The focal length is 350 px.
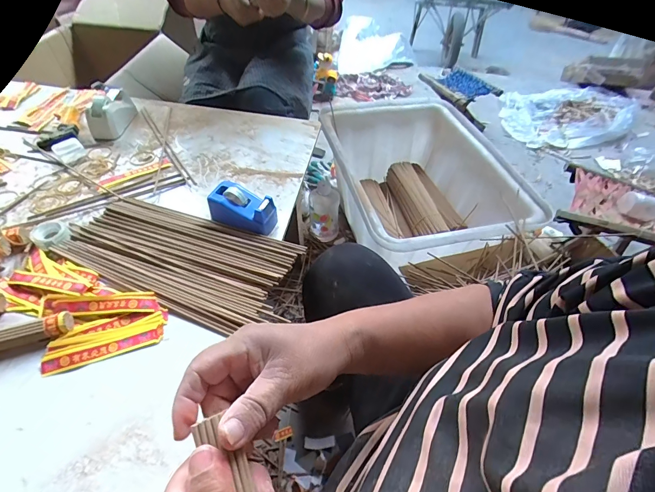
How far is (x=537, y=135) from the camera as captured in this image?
1.507 metres

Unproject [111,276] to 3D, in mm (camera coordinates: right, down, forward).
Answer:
(-294, 42, 474)

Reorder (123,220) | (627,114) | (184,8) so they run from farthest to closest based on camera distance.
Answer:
(627,114) → (184,8) → (123,220)

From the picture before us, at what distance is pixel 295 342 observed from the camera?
0.780 ft

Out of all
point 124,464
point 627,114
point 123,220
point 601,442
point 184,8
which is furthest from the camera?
point 627,114

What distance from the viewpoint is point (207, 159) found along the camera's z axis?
0.675 meters

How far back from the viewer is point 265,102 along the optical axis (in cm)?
85.4

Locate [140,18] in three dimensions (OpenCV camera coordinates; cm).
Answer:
(-60.4, -73.5, 112.1)

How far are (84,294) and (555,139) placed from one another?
176.4 cm

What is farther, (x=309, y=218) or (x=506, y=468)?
(x=309, y=218)

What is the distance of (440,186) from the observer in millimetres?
1089

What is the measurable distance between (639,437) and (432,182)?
1.021 m

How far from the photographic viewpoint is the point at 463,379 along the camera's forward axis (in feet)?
0.747

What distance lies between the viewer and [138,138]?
70.5cm

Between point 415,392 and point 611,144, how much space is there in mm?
1789

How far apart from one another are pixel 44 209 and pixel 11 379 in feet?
0.959

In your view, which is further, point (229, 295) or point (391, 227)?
point (391, 227)

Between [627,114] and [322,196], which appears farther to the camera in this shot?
[627,114]

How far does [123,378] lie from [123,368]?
13 millimetres

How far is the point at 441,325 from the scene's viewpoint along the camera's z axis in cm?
29.7

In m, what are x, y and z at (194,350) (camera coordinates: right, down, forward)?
(-0.161, 0.127, 0.420)

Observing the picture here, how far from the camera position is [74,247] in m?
0.501

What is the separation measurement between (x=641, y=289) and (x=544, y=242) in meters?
0.705
